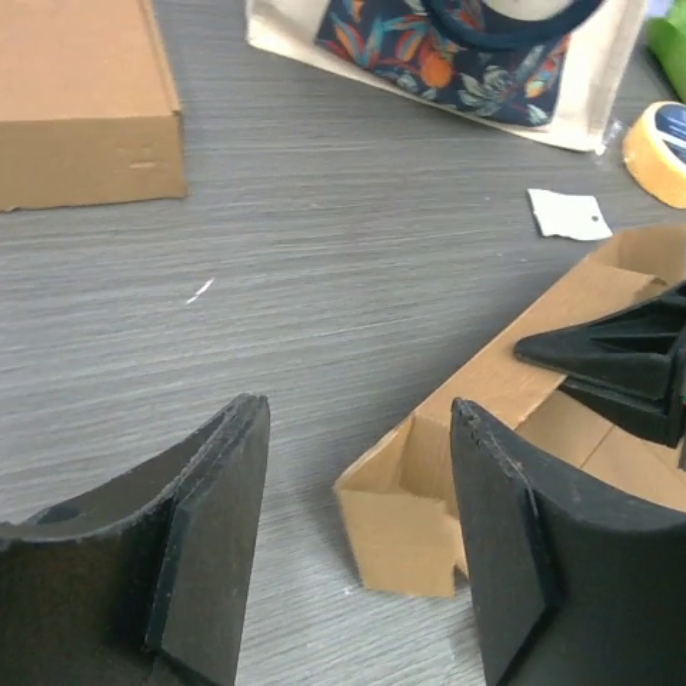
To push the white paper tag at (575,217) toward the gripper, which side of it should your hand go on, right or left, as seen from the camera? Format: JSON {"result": "right"}
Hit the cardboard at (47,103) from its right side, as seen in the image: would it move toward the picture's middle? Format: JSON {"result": "no"}
